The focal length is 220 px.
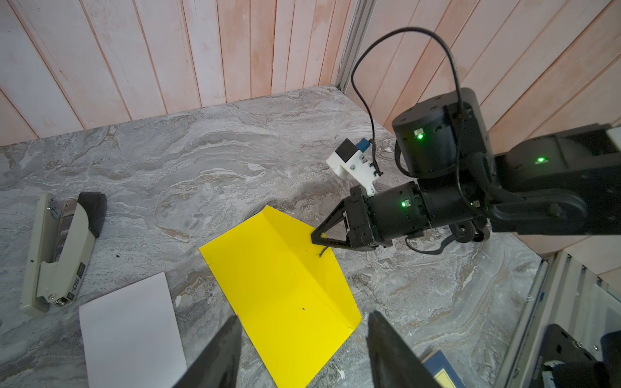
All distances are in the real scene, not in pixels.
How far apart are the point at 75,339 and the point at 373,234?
0.349 m

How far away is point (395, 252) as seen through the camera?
0.397 meters

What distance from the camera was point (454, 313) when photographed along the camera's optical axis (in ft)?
1.154

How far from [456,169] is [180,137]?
1.569 feet

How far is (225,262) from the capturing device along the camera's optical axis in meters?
0.319

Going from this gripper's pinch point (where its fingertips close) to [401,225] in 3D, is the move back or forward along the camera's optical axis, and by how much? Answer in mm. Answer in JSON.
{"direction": "forward", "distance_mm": 154}

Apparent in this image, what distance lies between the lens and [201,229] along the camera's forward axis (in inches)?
13.58

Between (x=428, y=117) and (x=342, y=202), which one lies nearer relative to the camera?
(x=428, y=117)

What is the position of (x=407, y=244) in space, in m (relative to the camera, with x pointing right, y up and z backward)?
(0.193, -0.078, -0.407)

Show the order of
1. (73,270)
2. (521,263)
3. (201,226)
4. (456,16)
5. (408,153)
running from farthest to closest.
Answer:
(456,16), (521,263), (201,226), (73,270), (408,153)

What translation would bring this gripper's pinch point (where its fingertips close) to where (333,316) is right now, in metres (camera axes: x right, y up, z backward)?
(0.042, -0.100, -0.209)

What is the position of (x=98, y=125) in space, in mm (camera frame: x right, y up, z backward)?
(-410, 139, -433)

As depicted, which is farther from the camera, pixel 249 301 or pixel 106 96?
pixel 106 96

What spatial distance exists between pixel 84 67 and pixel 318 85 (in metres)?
0.558

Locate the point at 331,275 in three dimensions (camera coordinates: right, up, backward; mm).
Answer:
(42, -108, -331)

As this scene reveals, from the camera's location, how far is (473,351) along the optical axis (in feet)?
1.063

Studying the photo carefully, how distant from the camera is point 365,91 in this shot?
28.88 inches

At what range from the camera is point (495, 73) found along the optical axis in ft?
1.589

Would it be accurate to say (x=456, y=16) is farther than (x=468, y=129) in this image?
Yes

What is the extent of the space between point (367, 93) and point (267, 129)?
409 millimetres

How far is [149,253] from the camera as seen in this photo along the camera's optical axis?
308mm

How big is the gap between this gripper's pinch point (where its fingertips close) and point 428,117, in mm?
184

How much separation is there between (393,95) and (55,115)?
787mm

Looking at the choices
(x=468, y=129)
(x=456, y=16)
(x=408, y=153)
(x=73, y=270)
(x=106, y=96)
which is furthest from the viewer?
(x=456, y=16)

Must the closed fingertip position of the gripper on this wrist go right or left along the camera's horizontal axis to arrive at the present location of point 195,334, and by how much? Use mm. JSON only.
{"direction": "left", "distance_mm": 132}

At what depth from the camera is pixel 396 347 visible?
2.81 inches

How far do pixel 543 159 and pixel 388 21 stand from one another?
0.608 metres
